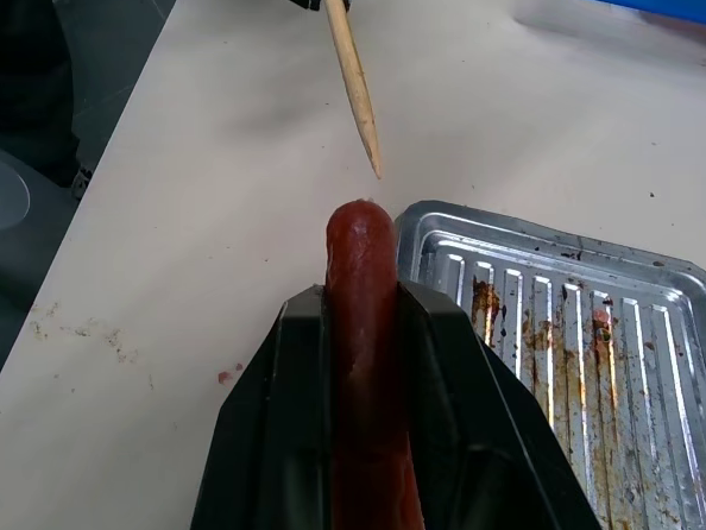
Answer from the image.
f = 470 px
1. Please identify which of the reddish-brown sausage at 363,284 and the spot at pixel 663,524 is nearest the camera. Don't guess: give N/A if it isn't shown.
the reddish-brown sausage at 363,284
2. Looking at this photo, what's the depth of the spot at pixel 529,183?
225 mm
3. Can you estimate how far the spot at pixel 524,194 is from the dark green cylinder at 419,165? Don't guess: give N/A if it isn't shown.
N/A
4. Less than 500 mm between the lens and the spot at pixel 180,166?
yep
